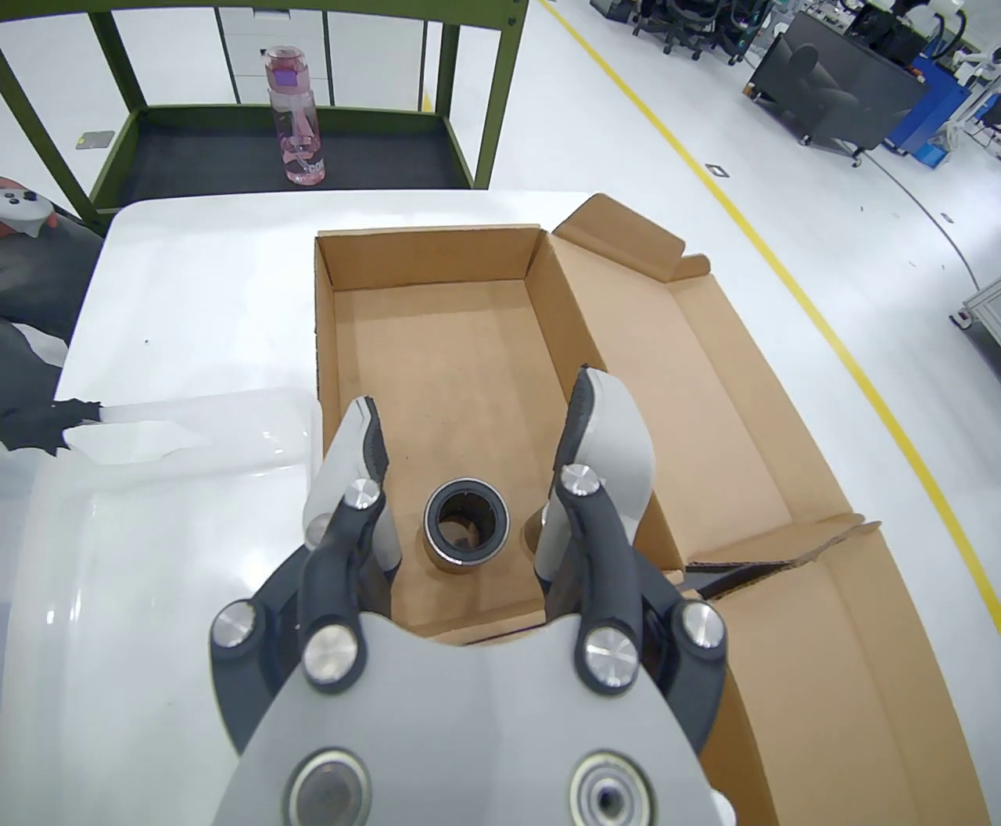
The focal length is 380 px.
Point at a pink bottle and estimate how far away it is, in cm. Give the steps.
Position in the image: (296, 116)
Endpoints: (274, 119), (317, 111)
Size in the image = sqrt((317 - 274)^2 + (119 - 111)^2) = 44 px
Physical size: about 7.6 cm
Depth = focal length * physical size / size in the image = 380 * 7.6 / 44 = 65.6 cm
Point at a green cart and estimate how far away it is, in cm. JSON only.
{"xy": [446, 73], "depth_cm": 79.5}
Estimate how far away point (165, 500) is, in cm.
26.9
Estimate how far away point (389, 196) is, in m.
0.456
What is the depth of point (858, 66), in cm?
207.5
